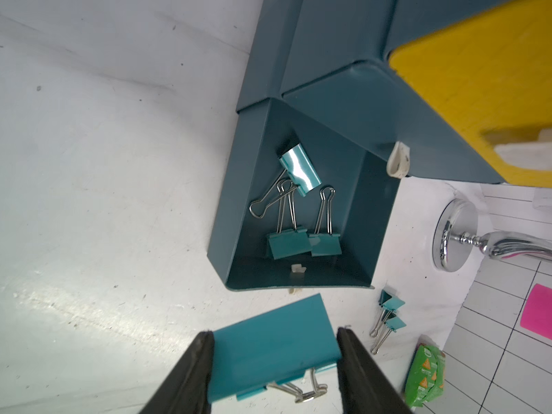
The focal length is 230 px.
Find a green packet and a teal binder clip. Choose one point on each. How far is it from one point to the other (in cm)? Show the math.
Green packet: at (425, 378), depth ≈ 49.7 cm
Teal binder clip: at (324, 242), depth ≈ 29.0 cm
Gap in the image plane ≈ 40.2 cm
Depth gap = 49.7 - 29.0 = 20.7 cm
Total distance = sqrt(gap in the image plane^2 + depth gap^2) = sqrt(40.2^2 + 20.7^2) = 45.2 cm
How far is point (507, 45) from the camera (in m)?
0.07
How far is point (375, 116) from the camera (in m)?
0.13
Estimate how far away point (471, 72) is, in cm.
8.1
